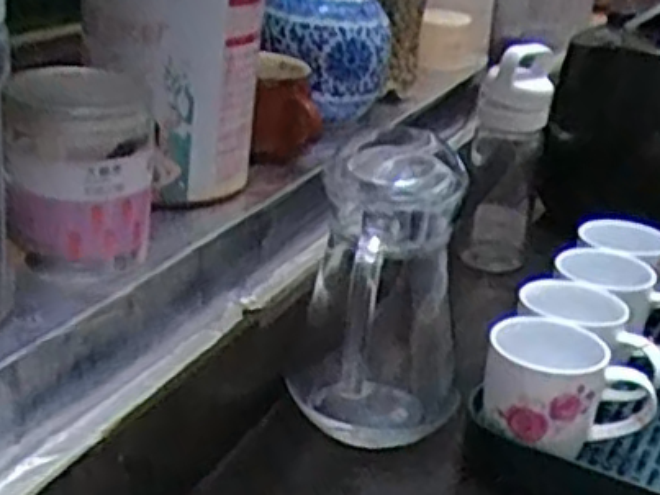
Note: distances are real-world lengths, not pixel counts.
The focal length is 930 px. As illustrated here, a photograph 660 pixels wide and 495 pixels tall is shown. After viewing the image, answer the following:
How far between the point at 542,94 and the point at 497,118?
2.22 inches

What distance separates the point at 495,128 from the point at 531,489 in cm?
40.7

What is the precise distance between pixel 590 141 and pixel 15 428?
81.7cm

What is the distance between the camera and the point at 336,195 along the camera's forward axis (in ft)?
2.12

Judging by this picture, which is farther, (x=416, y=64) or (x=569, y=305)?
(x=416, y=64)

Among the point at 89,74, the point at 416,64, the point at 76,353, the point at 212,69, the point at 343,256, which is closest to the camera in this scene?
the point at 76,353

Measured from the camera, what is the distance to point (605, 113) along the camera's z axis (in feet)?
3.60

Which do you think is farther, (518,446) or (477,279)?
(477,279)

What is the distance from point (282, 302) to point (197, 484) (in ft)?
0.50

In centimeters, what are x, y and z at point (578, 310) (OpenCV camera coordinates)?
(19.2, 4.9, 72.6)

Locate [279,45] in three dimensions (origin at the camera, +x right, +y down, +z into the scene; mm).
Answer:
(-43, -173, 794)

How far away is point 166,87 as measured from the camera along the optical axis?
603mm

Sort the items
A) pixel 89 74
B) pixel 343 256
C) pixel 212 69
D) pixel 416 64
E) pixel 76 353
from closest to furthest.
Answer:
1. pixel 76 353
2. pixel 89 74
3. pixel 212 69
4. pixel 343 256
5. pixel 416 64

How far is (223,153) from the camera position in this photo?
656 mm

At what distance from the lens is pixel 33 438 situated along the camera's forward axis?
1.593 feet

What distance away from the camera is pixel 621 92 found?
109.2 cm

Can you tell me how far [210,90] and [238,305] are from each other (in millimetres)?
151

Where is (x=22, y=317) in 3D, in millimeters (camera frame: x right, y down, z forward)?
(-161, 37, 483)

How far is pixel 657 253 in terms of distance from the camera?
81.3cm

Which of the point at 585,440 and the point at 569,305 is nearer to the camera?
the point at 585,440

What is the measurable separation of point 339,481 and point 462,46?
1.934 feet

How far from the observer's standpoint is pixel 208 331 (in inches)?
24.56

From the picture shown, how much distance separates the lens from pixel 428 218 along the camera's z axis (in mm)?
620
